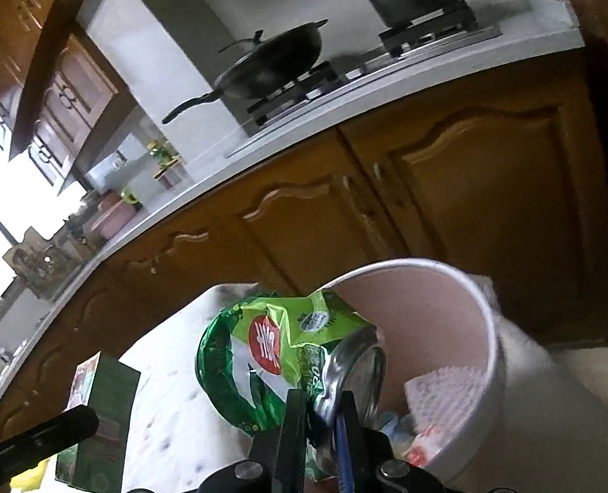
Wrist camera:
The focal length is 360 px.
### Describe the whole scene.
The tilted view shows a kitchen with brown wooden cabinets, a light countertop and a gas stove with dark cookware on it. In the foreground, a black gripper holds a crumpled green and silver can beside a round white bin with some trash inside. A green box stands on a white cloth-covered surface at the lower left.

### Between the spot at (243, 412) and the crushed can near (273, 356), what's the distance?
~3.5 centimetres.

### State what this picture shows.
A gripper holds a crushed green can near a trash bin in a kitchen with wooden cabinets.

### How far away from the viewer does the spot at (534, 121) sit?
~47.4 centimetres.

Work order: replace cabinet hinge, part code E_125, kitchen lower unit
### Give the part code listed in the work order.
E_125

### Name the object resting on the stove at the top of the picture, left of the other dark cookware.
It is a dark wok-like pan with a long handle and a lid.

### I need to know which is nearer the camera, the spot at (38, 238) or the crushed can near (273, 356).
The crushed can near (273, 356).

